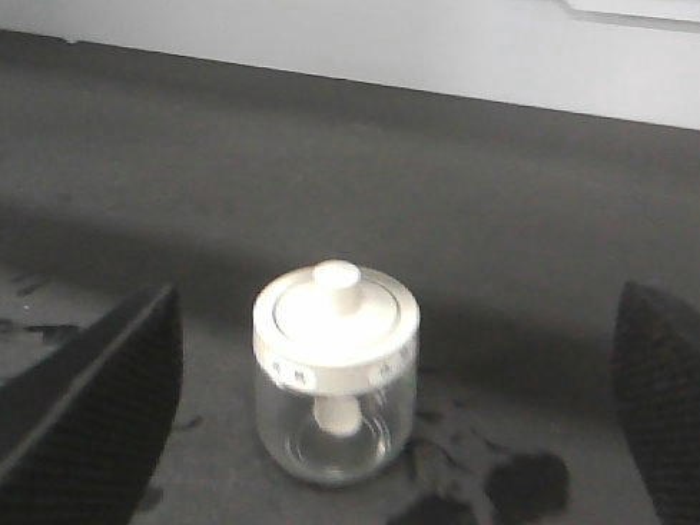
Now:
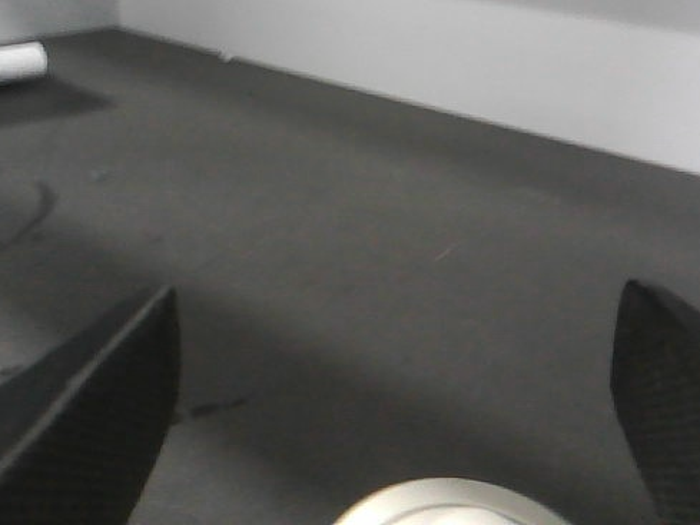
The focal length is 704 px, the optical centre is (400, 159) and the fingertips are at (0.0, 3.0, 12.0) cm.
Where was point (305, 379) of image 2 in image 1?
[215, 268]
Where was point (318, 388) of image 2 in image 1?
[226, 272]
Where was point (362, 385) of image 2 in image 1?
[256, 266]
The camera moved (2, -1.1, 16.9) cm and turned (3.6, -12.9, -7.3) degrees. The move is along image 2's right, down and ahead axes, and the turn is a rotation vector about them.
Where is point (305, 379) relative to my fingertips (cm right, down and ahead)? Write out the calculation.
Match in image 1: (215, 268)
Lens distortion: small
Corrected for the turn = (215, 268) rotated by (-3.6, 12.9, 7.3) degrees = (361, 295)
Shift in y = 295 − 379 = -84 px
Pixels from centre = 295 − 159 = 136 px
Depth = (focal length × move down − pixels from centre × move ahead) / shift = (704 × (-1.1) − 136 × 16.9) / (-84) = (-774.4 − 2298.4) / (-84) = -3072.8 / (-84) = 36.6 cm
Right of the camera = (x − centre x) × depth / focal length = (305 − 400) × 36.6 / 704 = -4.9 cm
Down from the camera = (y − centre y) × depth / focal length = (379 − 159) × 36.6 / 704 = 11.4 cm
From the fingertips = (right, down, depth) − fingertips = (-4.9, 11.4, 36.6) − (0.0, 3.0, 12.0) = (-4.9, 8.4, 24.6) cm
Between the fingers? no
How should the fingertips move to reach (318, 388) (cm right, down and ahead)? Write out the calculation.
Match in image 1: (226, 272)
Lens distortion: small
Corrected for the turn = (226, 272) rotated by (-3.6, 12.9, 7.3) degrees = (371, 301)
Shift in y = 301 − 388 = -87 px
Pixels from centre = 301 − 159 = 142 px
Depth = (focal length × move down − pixels from centre × move ahead) / shift = (704 × (-1.1) − 142 × 16.9) / (-87) = (-774.4 − 2399.8) / (-87) = -3174.2 / (-87) = 36.5 cm
Right of the camera = (x − centre x) × depth / focal length = (318 − 400) × 36.5 / 704 = -4.3 cm
Down from the camera = (y − centre y) × depth / focal length = (388 − 159) × 36.5 / 704 = 11.9 cm
From the fingertips = (right, down, depth) − fingertips = (-4.3, 11.9, 36.5) − (0.0, 3.0, 12.0) = (-4.3, 8.9, 24.5) cm
Between the fingers? no
